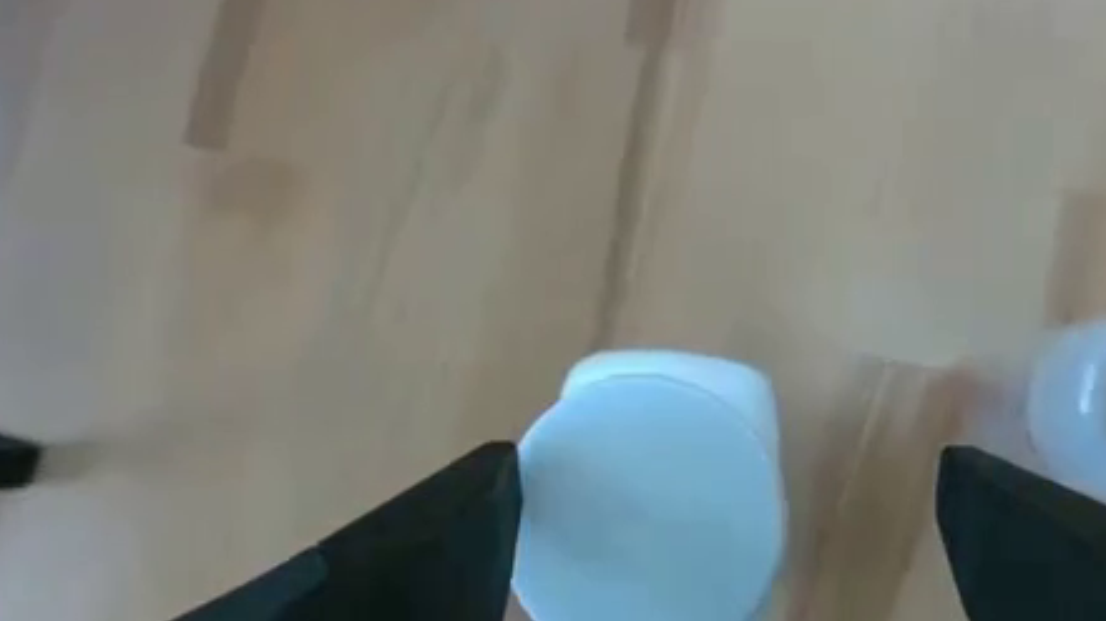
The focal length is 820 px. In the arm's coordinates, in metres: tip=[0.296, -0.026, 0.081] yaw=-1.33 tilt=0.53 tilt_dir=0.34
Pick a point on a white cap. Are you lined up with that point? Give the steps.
White cap: at (652, 514)
Going straight down, the gripper lands at: (733, 478)
Offset right in the image ≈ -0.011 m
Offset up in the image ≈ -0.004 m
Image right, in the arm's axes = (cos(yaw), sin(yaw)) = (cos(-1.33), sin(-1.33)) = (0.238, -0.971)
Image up, in the arm's axes = (-sin(yaw), cos(yaw)) = (0.971, 0.238)
Move = offset right × image right + offset up × image up = -0.011 × (0.238, -0.971) + (-0.004) × (0.971, 0.238) = (-0.007, 0.010) m
Target = tip + move = (0.296, -0.026) + (-0.007, 0.010) = (0.289, -0.016) m
Distance to move = √((-0.007)² + 0.010²) = 0.012 m
Lined up (within 0.02 m)? 0.012 < 0.02, so yes
